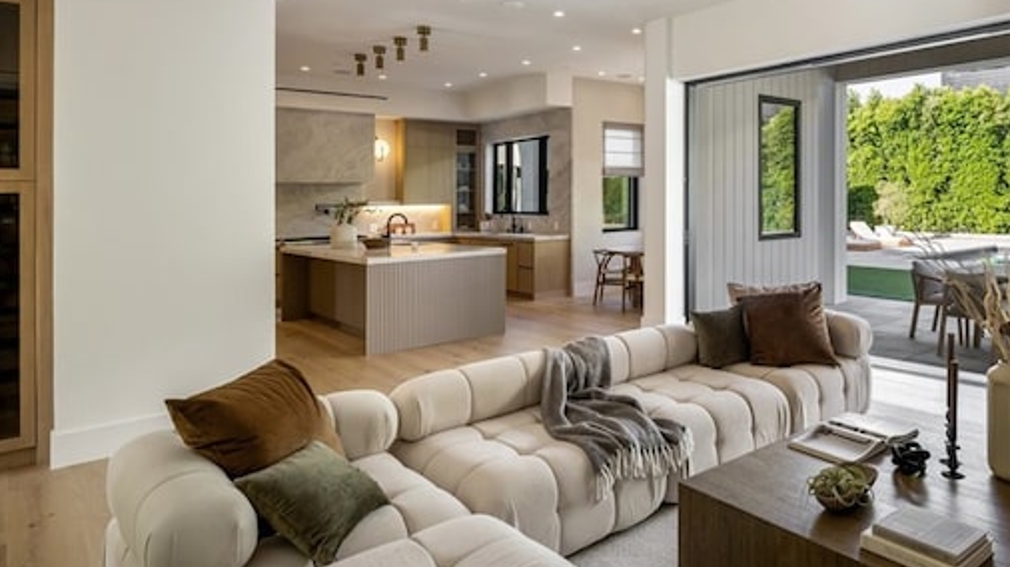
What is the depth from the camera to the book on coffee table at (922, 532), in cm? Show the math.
Opposite edges: (883, 516), (974, 549)
True span parallel to the image plane ≈ 26.2 cm
Span in pixels = √((974 − 883)² + (549 − 516)²) = 97 px
Focal length ≈ 680 px
Depth = focal length × true span / span in pixels = 680 × 26.2 / 97 = 183.7 cm
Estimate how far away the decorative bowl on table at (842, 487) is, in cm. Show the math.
Opposite edges: (807, 483), (875, 482)
True span parallel to the image plane ≈ 21.0 cm
Span in pixels = √((875 − 807)² + (483 − 482)²) = 68 px
Depth = focal length × true span / span in pixels = 680 × 21.0 / 68 = 210.0 cm
